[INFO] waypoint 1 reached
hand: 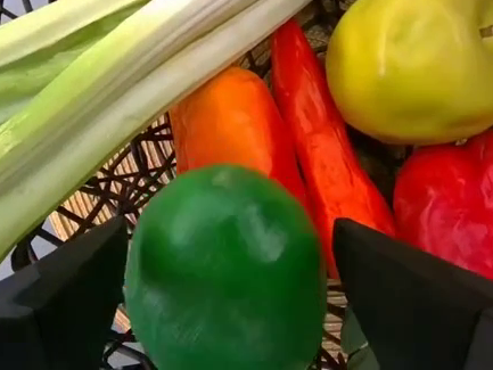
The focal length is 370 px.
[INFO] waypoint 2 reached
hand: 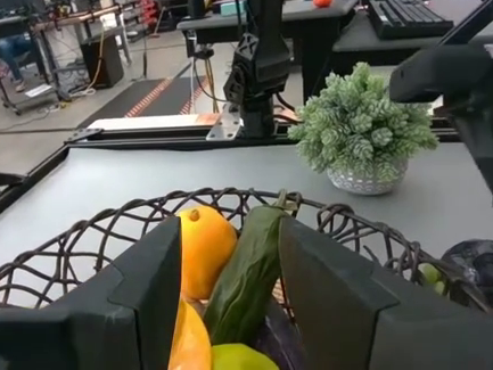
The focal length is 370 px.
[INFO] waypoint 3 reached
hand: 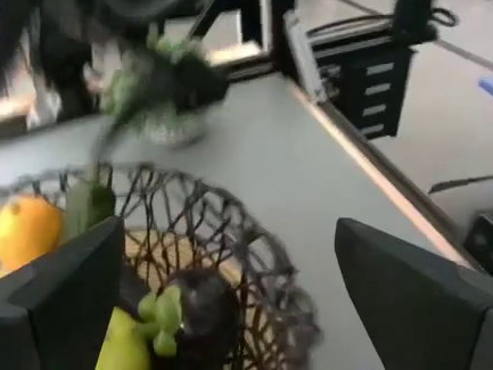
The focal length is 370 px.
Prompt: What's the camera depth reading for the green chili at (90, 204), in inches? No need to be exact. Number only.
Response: 11

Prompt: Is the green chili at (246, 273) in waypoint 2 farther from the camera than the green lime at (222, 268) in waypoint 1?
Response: yep

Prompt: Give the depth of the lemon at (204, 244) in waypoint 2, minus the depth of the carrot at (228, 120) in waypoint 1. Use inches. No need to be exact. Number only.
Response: 4

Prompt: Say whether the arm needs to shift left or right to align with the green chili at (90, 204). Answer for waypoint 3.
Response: left

